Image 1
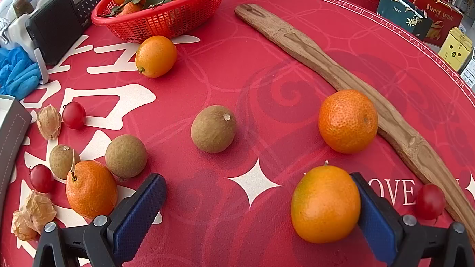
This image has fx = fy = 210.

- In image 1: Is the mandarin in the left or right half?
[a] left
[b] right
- a
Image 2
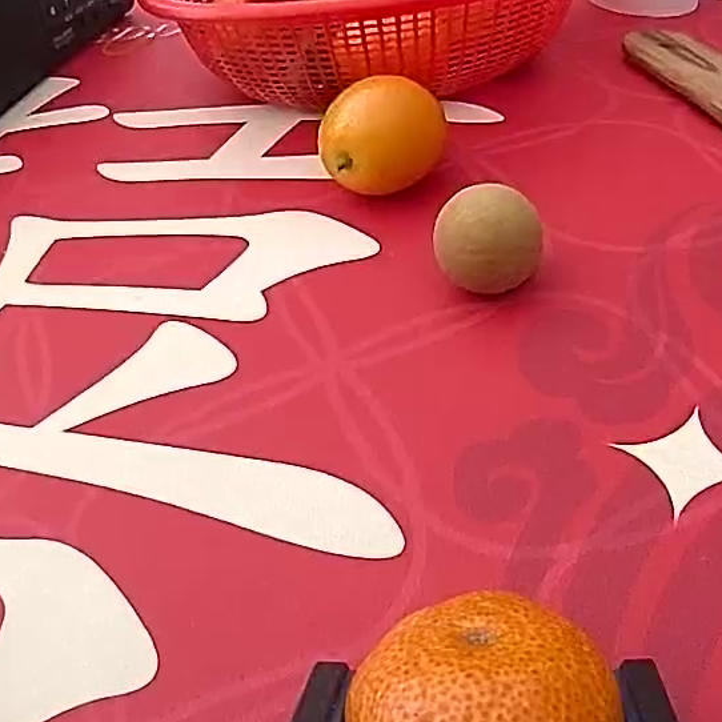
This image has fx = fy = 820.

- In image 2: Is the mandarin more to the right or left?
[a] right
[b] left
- a
